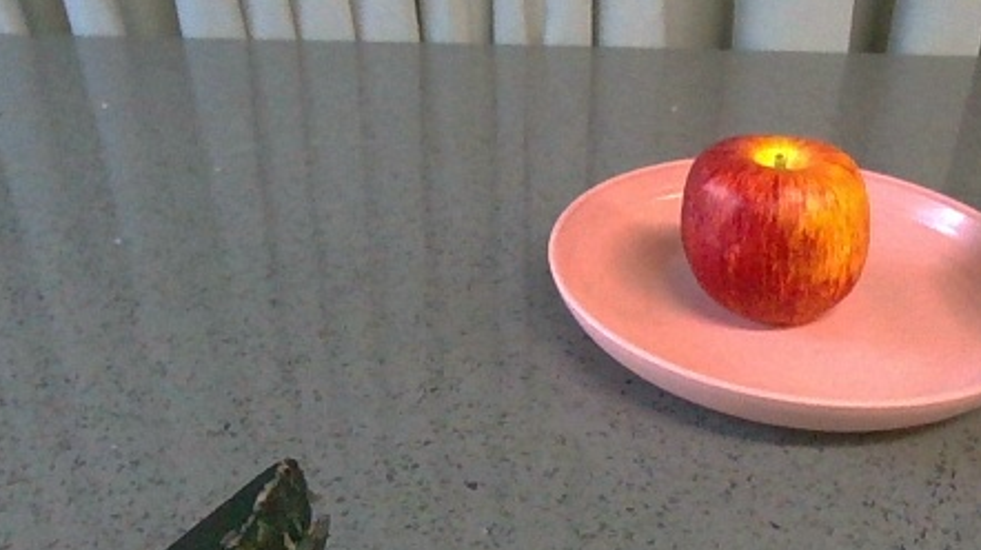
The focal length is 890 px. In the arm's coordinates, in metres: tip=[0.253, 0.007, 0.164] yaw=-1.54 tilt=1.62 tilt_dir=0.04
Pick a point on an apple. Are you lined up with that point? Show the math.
Apple: pixel (777, 229)
Spot straight below the gripper: below the picture
Offset right in the picture ≈ 0.060 m
Offset up in the picture ≈ 0.204 m
Picture right, in the arm's axes = (cos(yaw), sin(yaw)) = (cos(-1.54), sin(-1.54)) = (0.031, -1.000)
Picture up, in the arm's axes = (-sin(yaw), cos(yaw)) = (1.000, 0.031)
Move = offset right × picture right + offset up × picture up = 0.060 × (0.031, -1.000) + 0.204 × (1.000, 0.031) = (0.206, -0.054) m
Target = tip + move = (0.253, 0.007) + (0.206, -0.054) = (0.459, -0.047) m
Distance to move = √(0.206² + (-0.054)²) = 0.213 m
Lined up (within 0.02 m)? 0.213 ≥ 0.02, so no
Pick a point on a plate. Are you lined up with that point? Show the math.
Plate: pixel (944, 338)
Spot straight below the gripper: below the picture
Offset right in the picture ≈ 0.131 m
Offset up in the picture ≈ 0.208 m
Picture right, in the arm's axes = (cos(yaw), sin(yaw)) = (cos(-1.54), sin(-1.54)) = (0.031, -1.000)
Picture up, in the arm's axes = (-sin(yaw), cos(yaw)) = (1.000, 0.031)
Move = offset right × picture right + offset up × picture up = 0.131 × (0.031, -1.000) + 0.208 × (1.000, 0.031) = (0.212, -0.125) m
Target = tip + move = (0.253, 0.007) + (0.212, -0.125) = (0.465, -0.118) m
Distance to move = √(0.212² + (-0.125)²) = 0.246 m
Lined up (within 0.02 m)? 0.246 ≥ 0.02, so no
